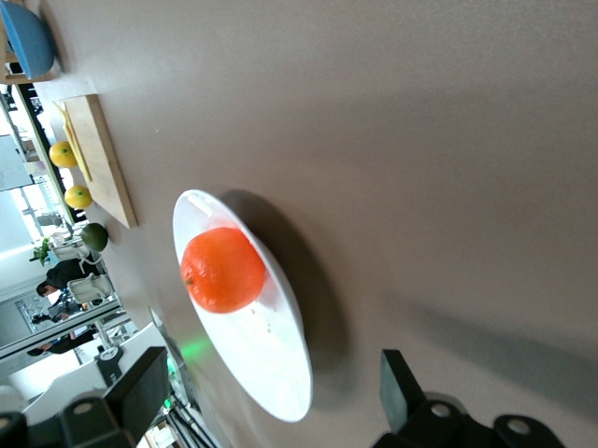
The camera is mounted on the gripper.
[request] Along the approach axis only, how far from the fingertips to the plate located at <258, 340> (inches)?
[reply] 8.0 in
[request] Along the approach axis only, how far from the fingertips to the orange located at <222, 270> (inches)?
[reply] 4.7 in
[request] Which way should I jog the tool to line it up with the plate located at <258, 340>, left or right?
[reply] left
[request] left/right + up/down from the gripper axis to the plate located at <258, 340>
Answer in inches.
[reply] left by 1.3 in / down by 3.3 in
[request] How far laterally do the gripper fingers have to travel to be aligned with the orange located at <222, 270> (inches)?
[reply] left by 1.9 in
